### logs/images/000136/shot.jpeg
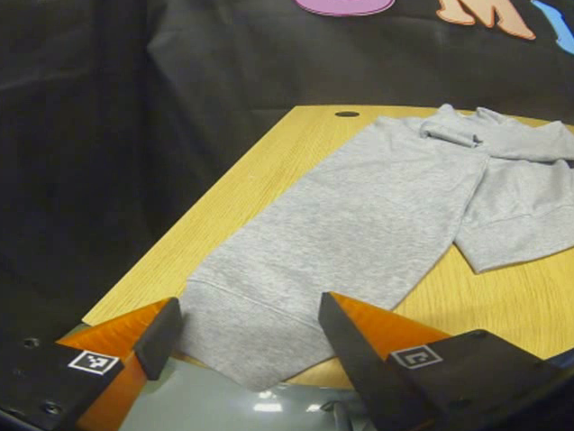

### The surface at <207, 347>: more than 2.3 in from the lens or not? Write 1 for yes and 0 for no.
1

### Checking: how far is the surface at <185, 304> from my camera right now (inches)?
6.6

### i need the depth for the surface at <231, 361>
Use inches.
5.4

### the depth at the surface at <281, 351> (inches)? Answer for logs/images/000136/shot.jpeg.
5.6

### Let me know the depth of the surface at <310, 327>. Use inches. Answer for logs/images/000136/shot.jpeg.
6.1

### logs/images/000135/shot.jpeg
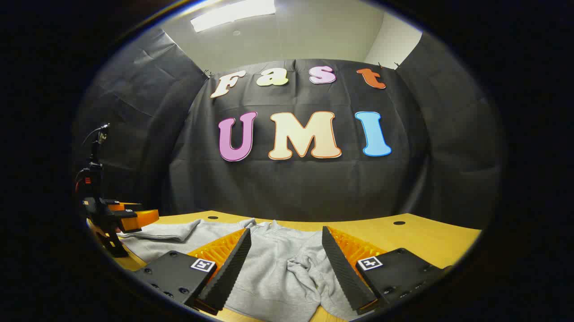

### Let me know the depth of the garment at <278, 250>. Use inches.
10.7

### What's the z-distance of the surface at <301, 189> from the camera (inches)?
25.6

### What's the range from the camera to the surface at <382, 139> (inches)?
22.9

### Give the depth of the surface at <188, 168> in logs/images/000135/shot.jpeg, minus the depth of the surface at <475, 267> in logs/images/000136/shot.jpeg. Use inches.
24.4

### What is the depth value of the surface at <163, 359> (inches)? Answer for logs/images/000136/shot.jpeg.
4.2

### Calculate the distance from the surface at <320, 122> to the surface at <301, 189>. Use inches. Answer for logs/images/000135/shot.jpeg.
15.1

